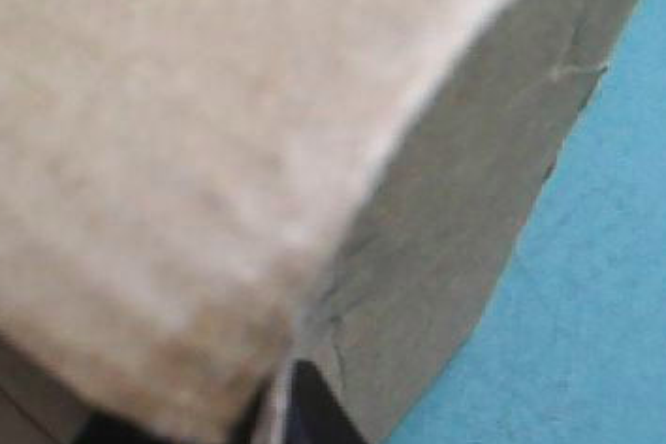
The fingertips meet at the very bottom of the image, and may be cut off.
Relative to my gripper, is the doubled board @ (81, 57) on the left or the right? left
